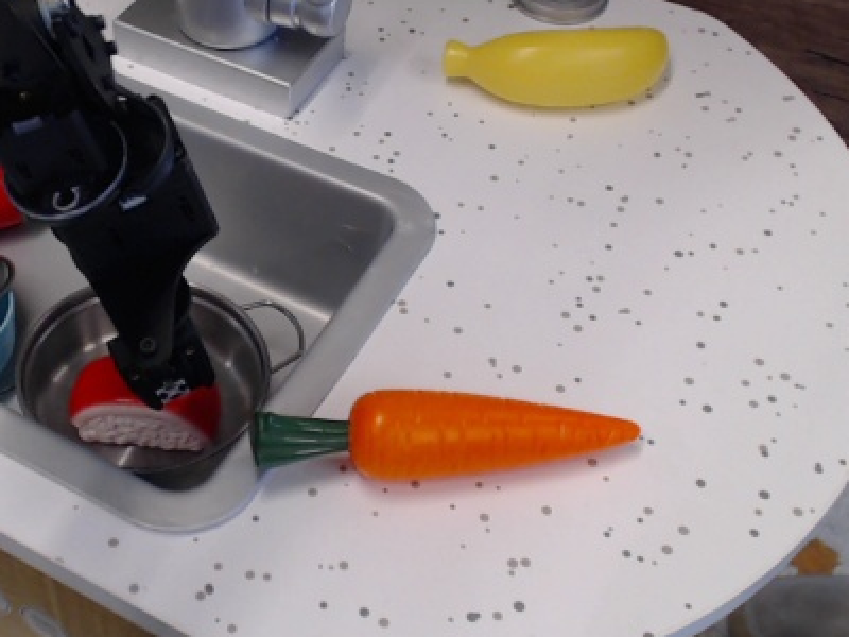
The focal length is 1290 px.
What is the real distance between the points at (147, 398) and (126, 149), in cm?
9.4
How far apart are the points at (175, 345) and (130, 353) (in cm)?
1.5
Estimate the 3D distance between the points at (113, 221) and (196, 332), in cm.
4.9
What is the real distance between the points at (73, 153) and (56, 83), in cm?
2.2
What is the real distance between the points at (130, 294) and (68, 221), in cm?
4.2
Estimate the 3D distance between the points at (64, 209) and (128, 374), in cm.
6.7
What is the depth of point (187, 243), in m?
0.421
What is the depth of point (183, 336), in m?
0.420
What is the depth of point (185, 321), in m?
0.423
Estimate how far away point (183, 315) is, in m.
0.428
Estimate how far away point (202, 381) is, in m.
0.460
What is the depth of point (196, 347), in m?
0.422
